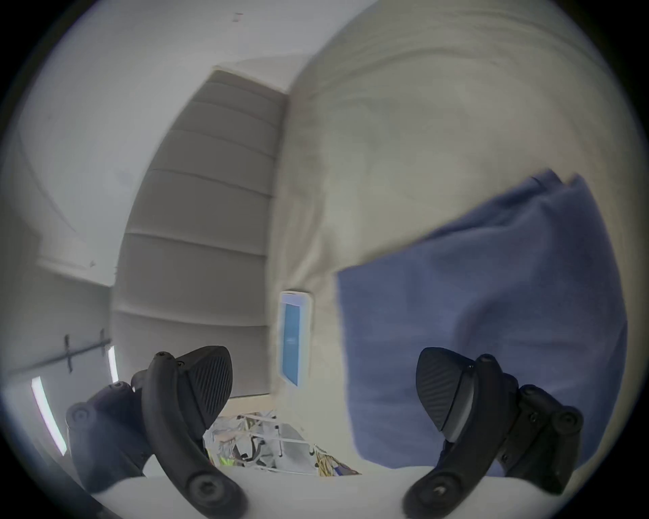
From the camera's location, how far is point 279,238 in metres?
0.395

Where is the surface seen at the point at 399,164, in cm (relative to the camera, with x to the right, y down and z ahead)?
(7.7, -10.0, 17.5)

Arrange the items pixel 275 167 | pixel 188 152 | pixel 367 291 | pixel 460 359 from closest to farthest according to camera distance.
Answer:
1. pixel 460 359
2. pixel 367 291
3. pixel 188 152
4. pixel 275 167

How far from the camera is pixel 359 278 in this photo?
0.204 m

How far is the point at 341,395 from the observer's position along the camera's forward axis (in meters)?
0.205

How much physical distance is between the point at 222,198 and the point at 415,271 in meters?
0.426

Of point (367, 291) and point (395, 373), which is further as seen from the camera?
point (367, 291)

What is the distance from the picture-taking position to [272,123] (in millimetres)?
535

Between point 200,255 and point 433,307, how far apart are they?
40.2cm

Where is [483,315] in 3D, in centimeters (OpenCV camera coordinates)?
(11.5, 4.0, 10.4)

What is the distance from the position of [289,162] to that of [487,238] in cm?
43.8

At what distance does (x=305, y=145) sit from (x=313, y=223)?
210 mm

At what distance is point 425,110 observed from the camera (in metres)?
0.146

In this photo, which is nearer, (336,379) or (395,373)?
(395,373)

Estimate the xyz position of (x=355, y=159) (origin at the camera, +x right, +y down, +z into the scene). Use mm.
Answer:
(40, -134, 232)

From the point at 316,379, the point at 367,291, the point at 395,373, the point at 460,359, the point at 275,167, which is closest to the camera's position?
the point at 460,359

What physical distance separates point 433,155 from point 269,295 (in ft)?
1.277

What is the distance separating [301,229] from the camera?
32.2 centimetres

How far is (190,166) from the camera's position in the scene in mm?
351

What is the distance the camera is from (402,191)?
17.1 cm

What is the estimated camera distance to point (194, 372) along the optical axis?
0.187ft

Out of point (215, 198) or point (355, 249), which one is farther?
point (215, 198)

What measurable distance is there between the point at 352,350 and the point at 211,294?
297 mm
